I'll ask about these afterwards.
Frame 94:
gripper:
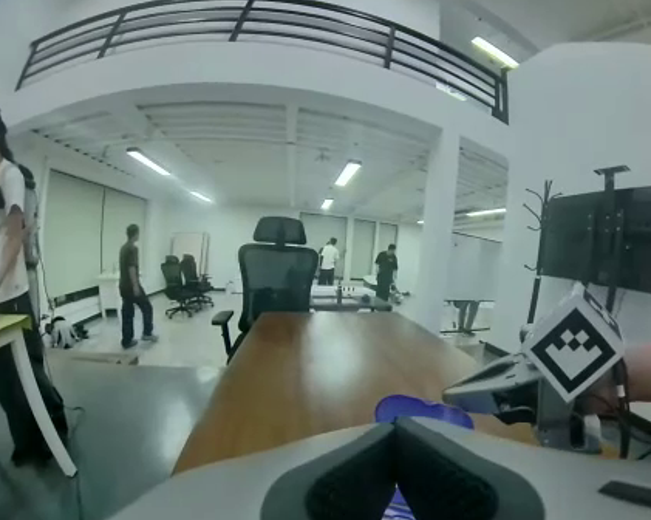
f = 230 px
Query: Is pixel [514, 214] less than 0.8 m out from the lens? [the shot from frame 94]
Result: no
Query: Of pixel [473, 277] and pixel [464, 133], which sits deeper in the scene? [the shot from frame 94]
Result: pixel [473, 277]
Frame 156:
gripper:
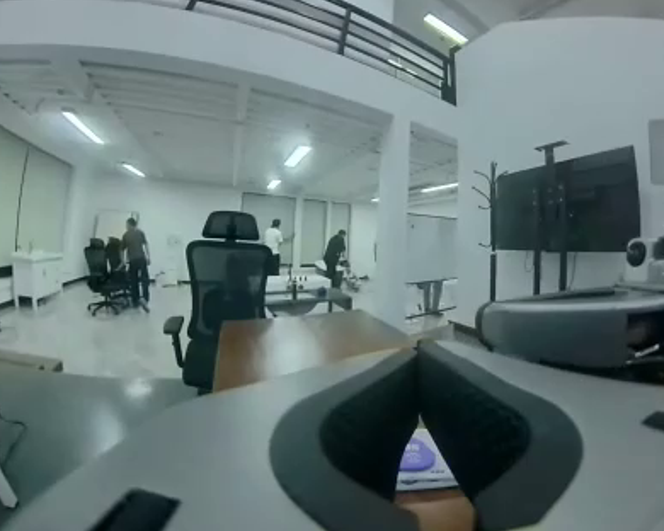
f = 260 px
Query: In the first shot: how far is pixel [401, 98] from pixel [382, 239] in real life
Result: 3.93 m
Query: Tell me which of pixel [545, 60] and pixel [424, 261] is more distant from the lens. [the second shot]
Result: pixel [424, 261]
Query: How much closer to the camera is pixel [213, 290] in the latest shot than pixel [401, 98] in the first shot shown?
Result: 0.35 m
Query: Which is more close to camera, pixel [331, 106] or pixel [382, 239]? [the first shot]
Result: pixel [331, 106]
